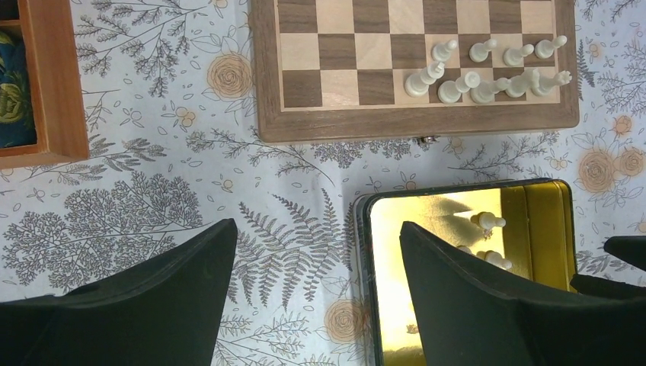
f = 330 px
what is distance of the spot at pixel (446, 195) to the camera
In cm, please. Looks like 30 centimeters.
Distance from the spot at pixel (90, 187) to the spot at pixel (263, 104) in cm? 16 centimeters
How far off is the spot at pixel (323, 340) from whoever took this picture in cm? Depth: 29 centimeters.
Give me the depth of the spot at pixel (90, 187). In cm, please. I'd estimate 27 centimeters.
